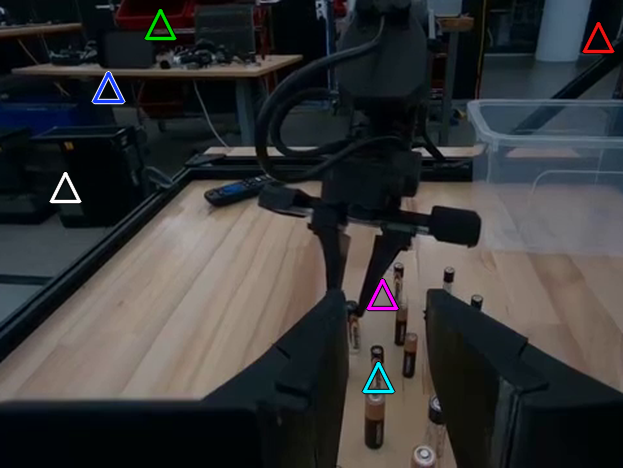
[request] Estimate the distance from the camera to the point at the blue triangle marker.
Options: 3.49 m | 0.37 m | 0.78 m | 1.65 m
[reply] 3.49 m
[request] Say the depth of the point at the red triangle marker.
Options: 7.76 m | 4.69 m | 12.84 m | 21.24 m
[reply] 4.69 m
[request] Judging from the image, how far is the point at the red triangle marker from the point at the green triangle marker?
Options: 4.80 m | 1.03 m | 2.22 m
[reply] 4.80 m
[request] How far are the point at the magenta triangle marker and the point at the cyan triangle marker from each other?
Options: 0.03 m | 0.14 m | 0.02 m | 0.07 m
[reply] 0.14 m
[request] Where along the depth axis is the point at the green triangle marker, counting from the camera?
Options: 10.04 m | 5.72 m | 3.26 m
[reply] 3.26 m
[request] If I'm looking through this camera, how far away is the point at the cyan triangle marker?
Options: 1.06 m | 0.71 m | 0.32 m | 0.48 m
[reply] 0.32 m
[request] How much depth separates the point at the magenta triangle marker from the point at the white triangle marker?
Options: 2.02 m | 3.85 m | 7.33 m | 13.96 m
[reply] 2.02 m
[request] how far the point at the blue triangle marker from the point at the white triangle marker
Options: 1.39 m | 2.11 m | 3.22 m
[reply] 1.39 m
